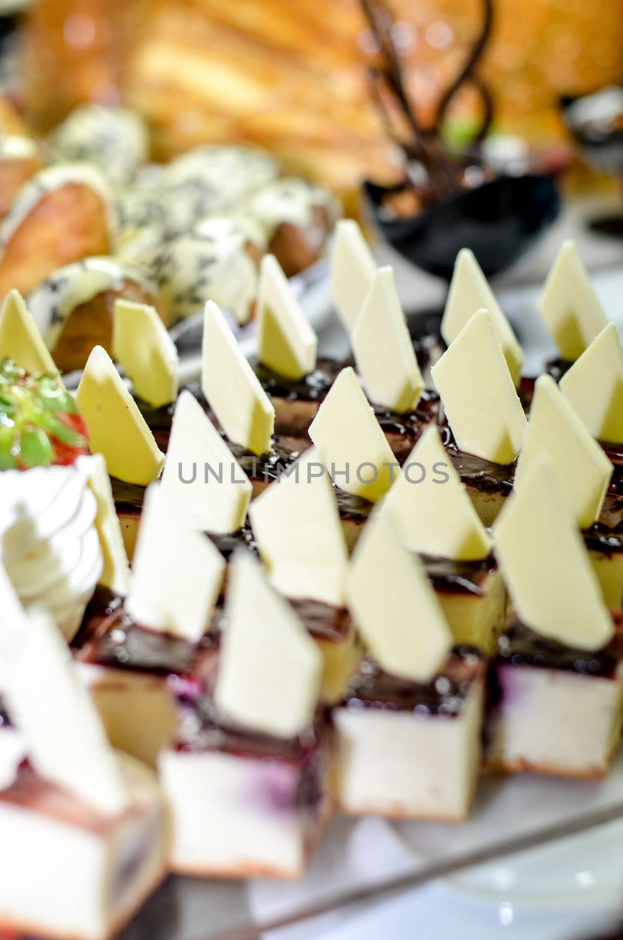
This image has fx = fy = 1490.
How far does the baked pastry seen at <251, 747> extend at its longest (mm)? Digits only.
72

What gripper opening do I need for the white chocolate triangle garnish seen at <549, 564> (mm)? Digits only.
21

Give the true size of the white chocolate triangle garnish seen at <549, 564> along its longest axis. Give it in mm. Digits only.
45

I'd like to know the width of the baked pastry seen at <251, 747>. Give it in mm. Digits only.
35

